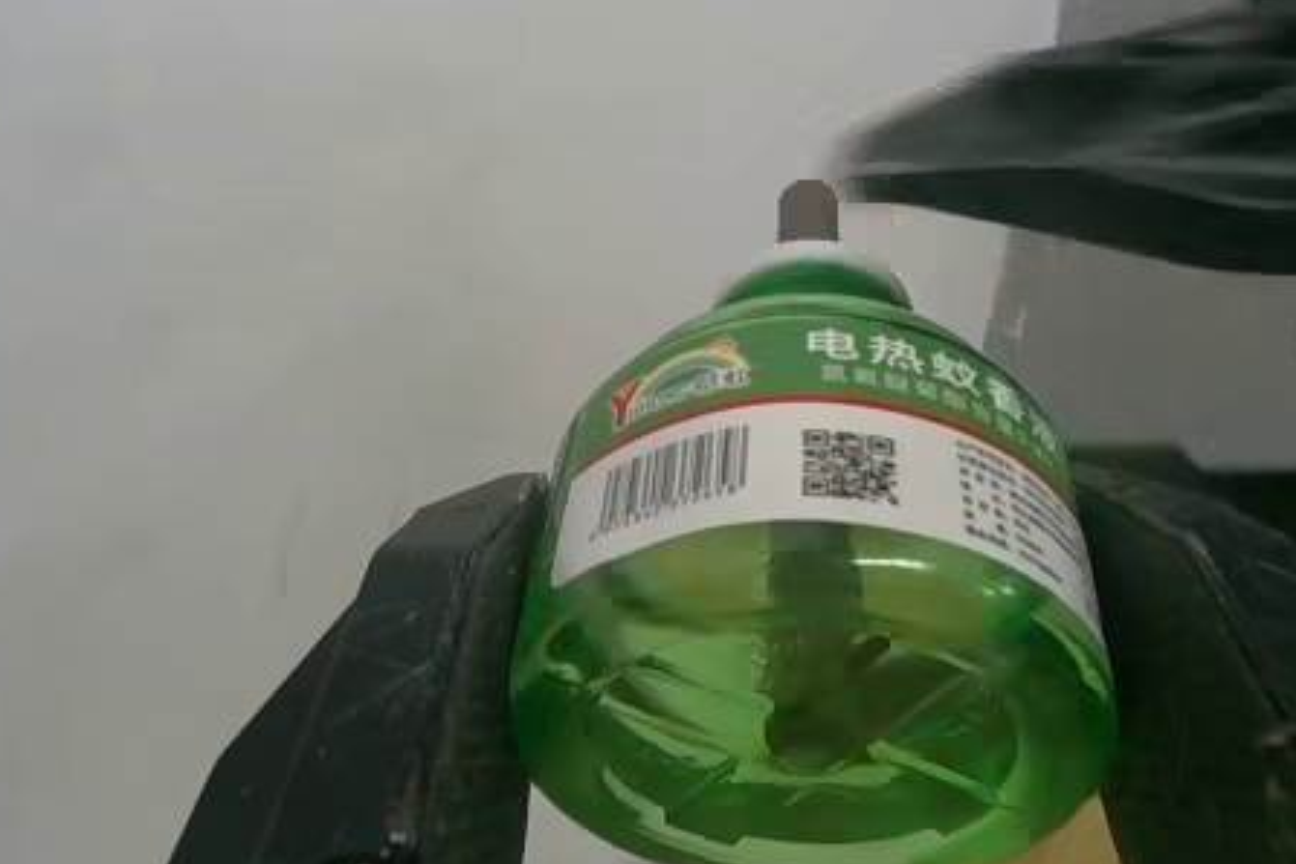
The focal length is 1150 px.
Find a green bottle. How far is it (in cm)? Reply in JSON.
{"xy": [819, 587], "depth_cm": 7.0}
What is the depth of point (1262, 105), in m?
0.092
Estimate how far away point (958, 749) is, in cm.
8.0
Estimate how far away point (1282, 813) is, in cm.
6.2
